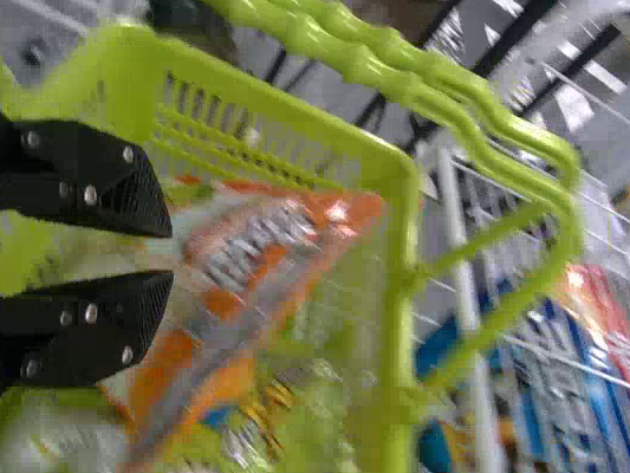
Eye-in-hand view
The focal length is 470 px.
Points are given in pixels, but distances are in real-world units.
how far is it the spot at (571, 405) to the spot at (2, 347)
Roughly is fine. ~16 inches
how far is it the spot at (1, 143) to the spot at (589, 406)
Roughly is fine. ~17 inches
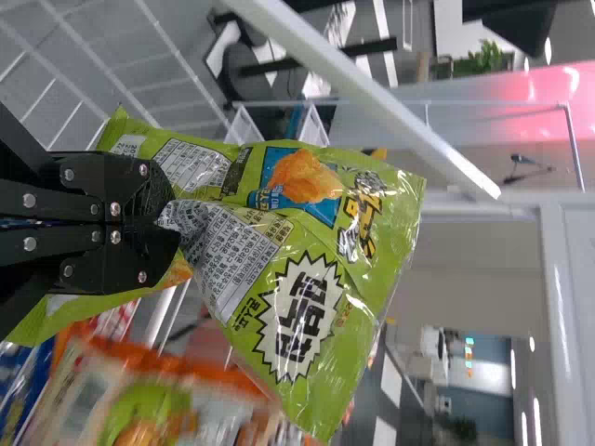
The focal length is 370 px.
how far is it the spot at (525, 33) to the spot at (96, 411)
Roughly is fine. ~69 inches
how far is it the spot at (113, 257) to the spot at (150, 403)
Roughly is fine. ~6 inches
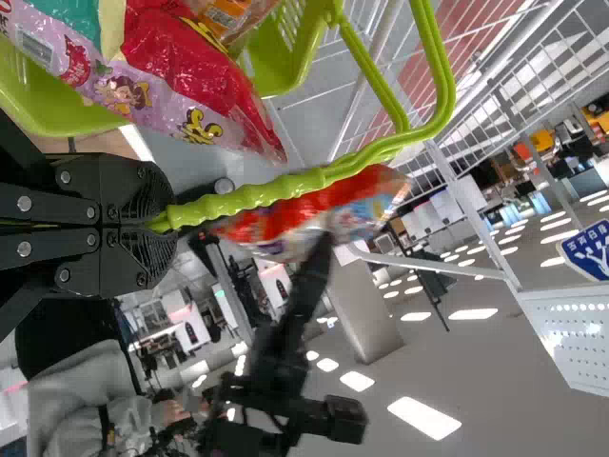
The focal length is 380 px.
how far is it the spot at (144, 214) to the spot at (54, 336)
Roughly is fine. ~61 inches
how far is it the spot at (29, 358) to the spot at (268, 64)
Roughly is fine. ~60 inches
